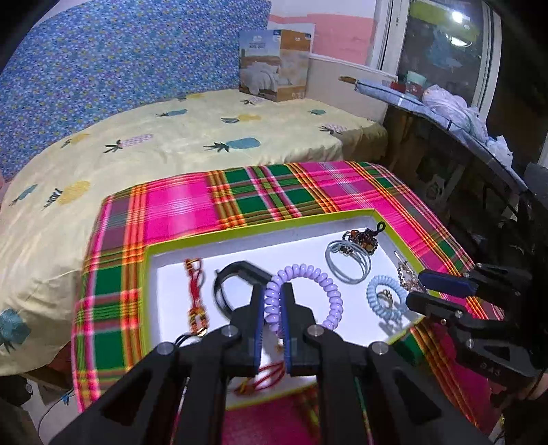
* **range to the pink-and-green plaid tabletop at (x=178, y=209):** 26.2 centimetres
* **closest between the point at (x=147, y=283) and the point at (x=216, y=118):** The point at (x=147, y=283)
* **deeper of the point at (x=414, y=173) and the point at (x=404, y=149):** The point at (x=414, y=173)
